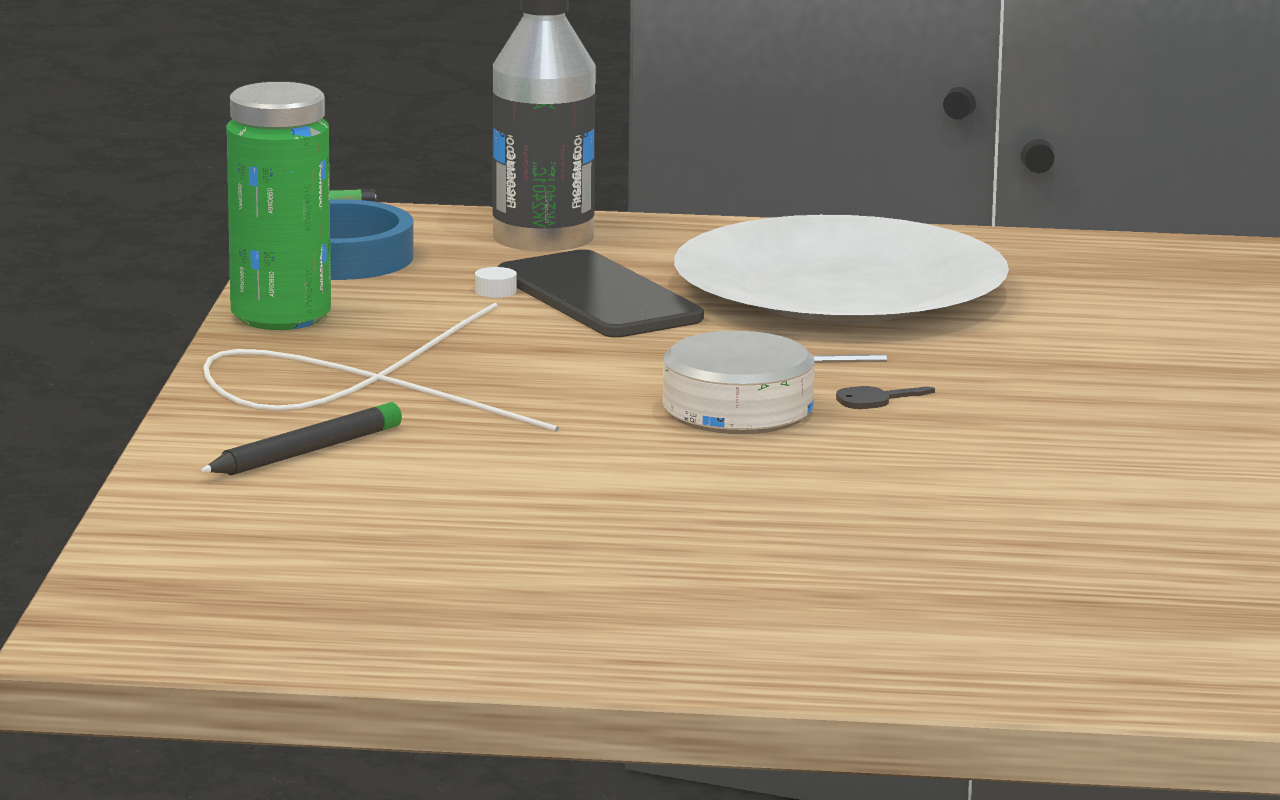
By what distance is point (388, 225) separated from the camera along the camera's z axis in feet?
8.754

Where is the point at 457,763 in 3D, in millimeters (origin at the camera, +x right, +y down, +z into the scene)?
(-167, 333, 3875)

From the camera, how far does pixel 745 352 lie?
2375 millimetres

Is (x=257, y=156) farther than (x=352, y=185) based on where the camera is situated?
No

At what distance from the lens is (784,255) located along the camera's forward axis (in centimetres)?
264.6

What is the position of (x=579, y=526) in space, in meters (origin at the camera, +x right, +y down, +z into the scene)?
(-0.032, 0.066, 2.212)

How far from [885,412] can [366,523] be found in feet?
1.104

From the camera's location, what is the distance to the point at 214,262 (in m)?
5.306

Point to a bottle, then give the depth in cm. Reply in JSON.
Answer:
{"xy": [543, 134], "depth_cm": 264.3}

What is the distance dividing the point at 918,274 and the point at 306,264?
388 millimetres

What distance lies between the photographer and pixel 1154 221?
342.0 centimetres

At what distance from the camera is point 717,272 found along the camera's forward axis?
2.595m

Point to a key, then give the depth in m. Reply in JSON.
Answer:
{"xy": [875, 396], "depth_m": 2.402}

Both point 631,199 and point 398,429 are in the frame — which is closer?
point 398,429

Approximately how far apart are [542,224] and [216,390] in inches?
13.02

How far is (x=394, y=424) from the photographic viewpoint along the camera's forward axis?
234.7cm

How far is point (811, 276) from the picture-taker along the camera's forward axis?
8.569 ft

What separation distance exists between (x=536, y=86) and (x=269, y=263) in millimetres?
237

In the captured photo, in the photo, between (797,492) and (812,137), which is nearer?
(797,492)
